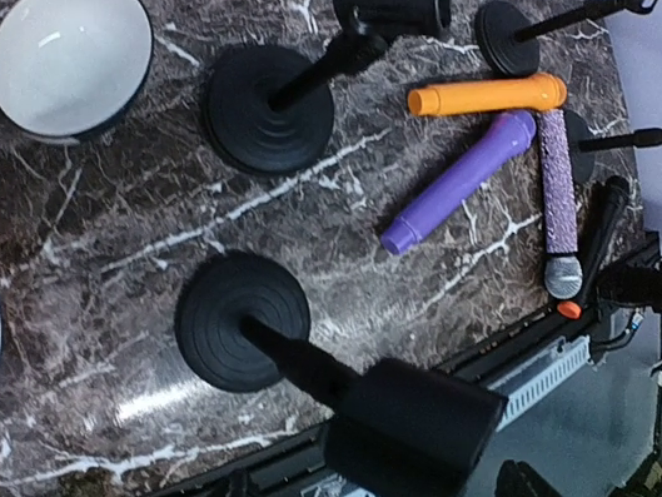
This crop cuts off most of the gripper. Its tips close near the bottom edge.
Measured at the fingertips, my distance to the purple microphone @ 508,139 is 40.6 centimetres.
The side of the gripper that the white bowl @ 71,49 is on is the left.
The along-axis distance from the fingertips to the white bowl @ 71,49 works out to 18.5 centimetres.
